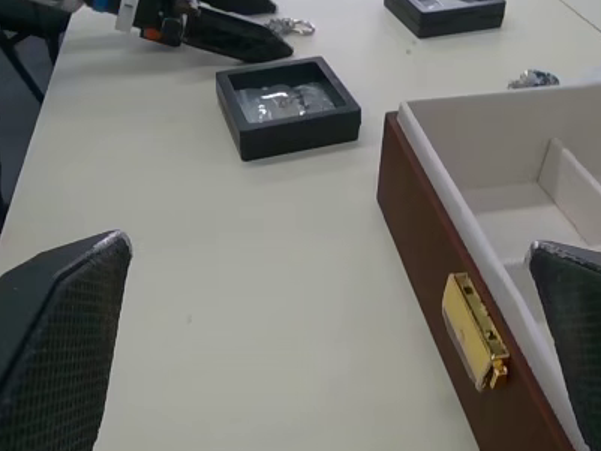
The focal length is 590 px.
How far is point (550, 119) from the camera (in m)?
0.270
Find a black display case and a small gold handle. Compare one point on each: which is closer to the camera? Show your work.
Black display case: at (282, 108), depth ≈ 34.5 cm
Small gold handle: at (483, 351), depth ≈ 17.3 cm
Depths: 17.3 < 34.5
Answer: small gold handle
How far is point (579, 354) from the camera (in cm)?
8.9
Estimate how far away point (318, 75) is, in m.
0.366
